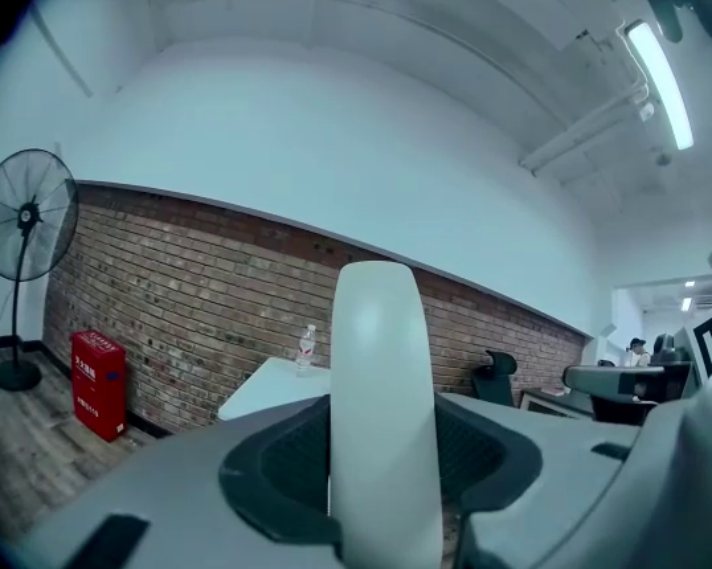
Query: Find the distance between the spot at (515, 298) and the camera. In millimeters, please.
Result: 1166 mm.
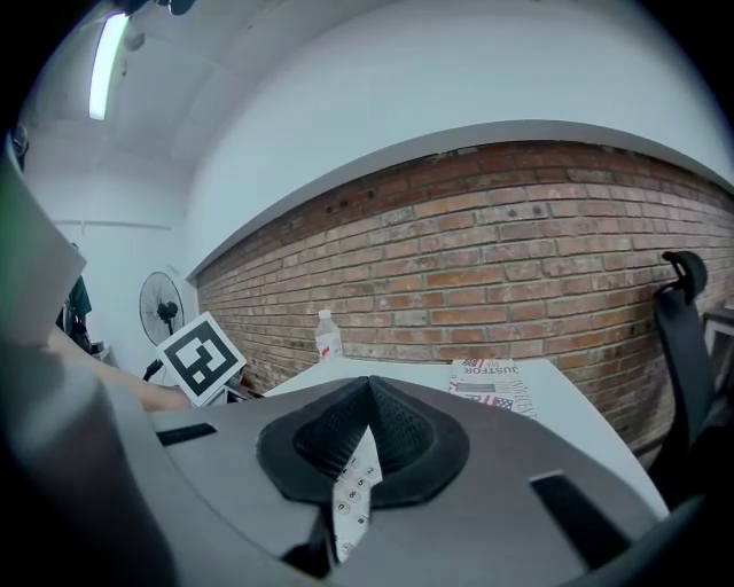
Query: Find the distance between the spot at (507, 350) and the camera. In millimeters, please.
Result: 435 mm.
